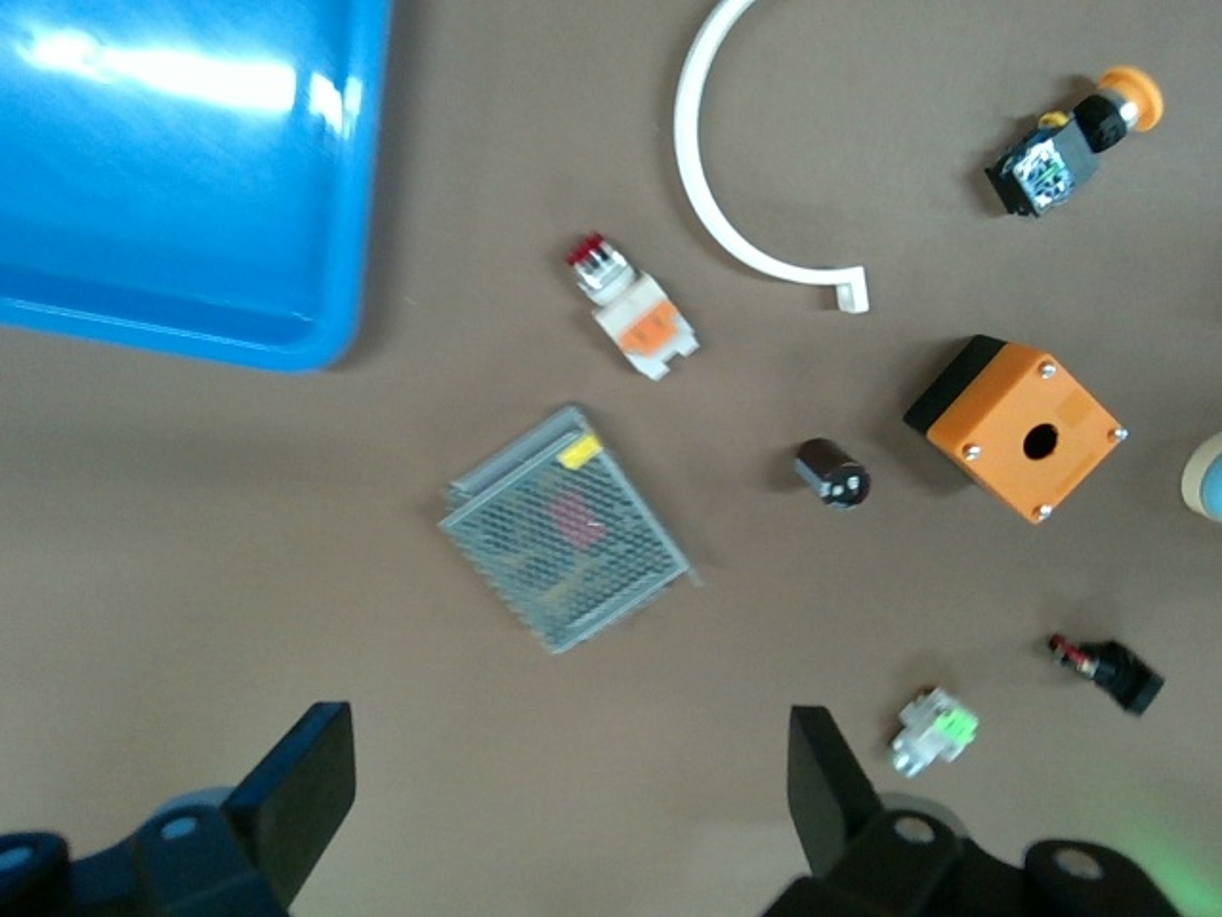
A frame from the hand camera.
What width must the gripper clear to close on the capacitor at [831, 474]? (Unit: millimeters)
29
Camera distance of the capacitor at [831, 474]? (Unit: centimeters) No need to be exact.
42
